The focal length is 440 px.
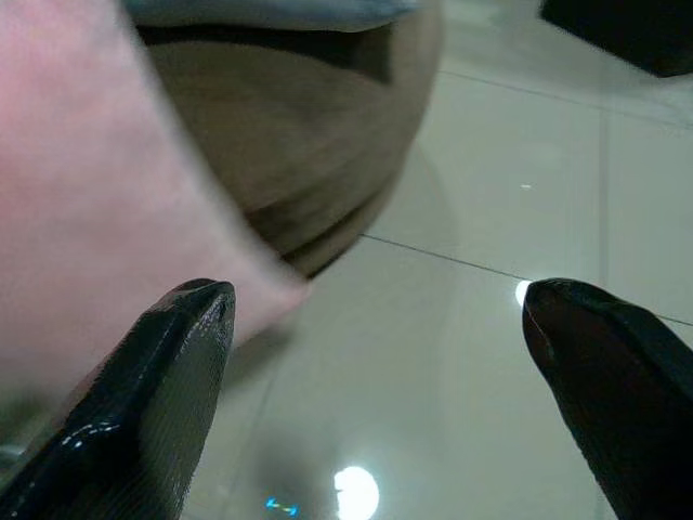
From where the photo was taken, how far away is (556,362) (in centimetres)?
9.0

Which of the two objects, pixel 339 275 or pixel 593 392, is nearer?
pixel 593 392

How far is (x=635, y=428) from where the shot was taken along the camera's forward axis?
0.068 metres

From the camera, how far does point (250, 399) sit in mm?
752

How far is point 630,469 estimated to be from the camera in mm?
70

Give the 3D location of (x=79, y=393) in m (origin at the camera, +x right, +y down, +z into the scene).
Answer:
(-0.036, 0.019, 0.061)

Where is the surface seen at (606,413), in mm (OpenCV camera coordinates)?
(45, 27, 75)

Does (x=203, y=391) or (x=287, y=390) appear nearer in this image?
(x=203, y=391)

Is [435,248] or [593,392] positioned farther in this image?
[435,248]

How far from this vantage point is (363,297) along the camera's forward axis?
2.816 feet

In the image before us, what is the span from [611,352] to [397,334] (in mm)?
769

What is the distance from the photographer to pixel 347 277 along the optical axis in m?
0.875

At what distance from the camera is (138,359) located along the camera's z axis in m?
0.065

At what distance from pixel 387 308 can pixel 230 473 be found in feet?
1.283

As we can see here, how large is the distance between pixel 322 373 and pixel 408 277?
25.5 cm

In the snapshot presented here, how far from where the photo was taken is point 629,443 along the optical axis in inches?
2.75

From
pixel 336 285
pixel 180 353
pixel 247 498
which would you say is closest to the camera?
pixel 180 353

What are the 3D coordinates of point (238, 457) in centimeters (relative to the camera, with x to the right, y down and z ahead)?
(-16.7, 32.5, 70.3)

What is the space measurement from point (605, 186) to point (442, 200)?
38.4 centimetres

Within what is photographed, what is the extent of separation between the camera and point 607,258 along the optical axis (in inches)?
35.83

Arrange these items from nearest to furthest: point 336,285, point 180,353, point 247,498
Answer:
point 180,353 < point 247,498 < point 336,285

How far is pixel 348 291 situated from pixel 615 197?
0.646m

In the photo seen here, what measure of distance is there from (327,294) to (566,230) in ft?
1.747
